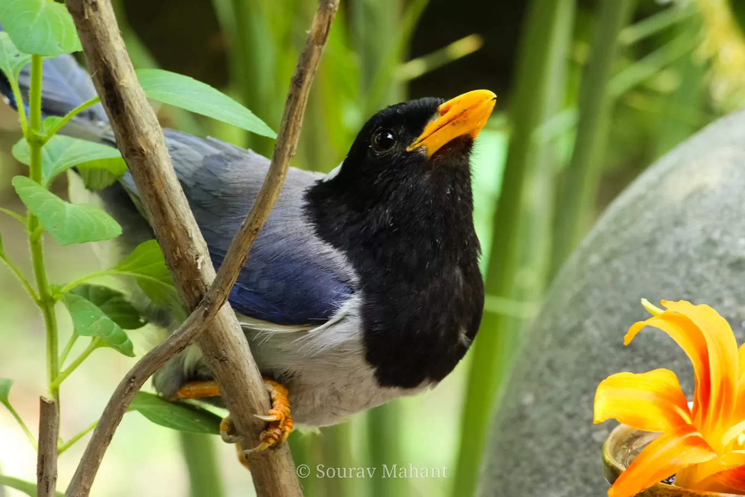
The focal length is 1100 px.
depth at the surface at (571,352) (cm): 61.6
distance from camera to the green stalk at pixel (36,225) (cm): 42.8
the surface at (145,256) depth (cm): 45.0
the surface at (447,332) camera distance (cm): 51.0
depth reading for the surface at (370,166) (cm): 51.4
